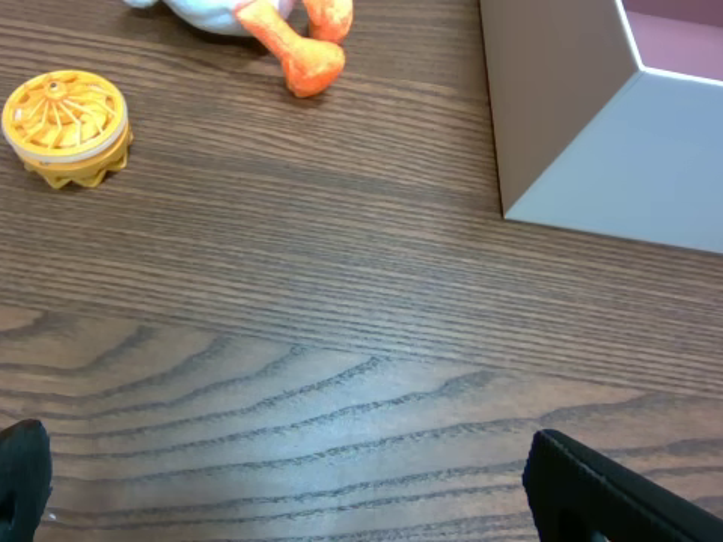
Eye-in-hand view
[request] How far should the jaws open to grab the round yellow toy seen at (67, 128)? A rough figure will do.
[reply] 5 cm
